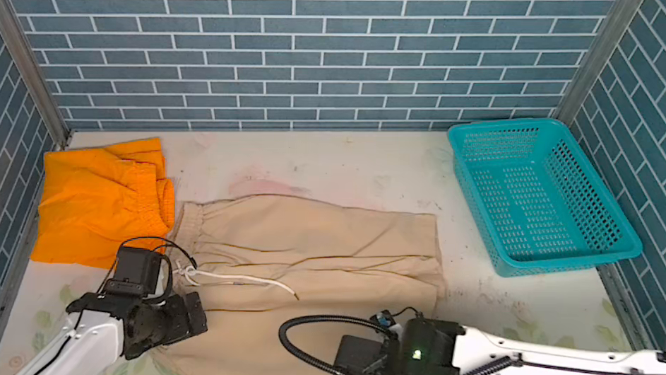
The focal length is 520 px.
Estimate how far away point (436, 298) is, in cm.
94.7
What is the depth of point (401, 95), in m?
1.210
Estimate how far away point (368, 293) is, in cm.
94.8
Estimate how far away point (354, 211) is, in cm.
109.2
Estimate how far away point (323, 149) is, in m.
1.226
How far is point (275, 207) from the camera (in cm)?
108.5
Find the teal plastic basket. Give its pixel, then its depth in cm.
(537, 209), 110.7 cm
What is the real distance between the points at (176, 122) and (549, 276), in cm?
88.2
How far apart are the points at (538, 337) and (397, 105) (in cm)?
57.9
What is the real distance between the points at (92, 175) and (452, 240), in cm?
75.6
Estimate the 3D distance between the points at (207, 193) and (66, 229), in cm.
29.0
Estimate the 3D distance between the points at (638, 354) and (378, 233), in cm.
60.5
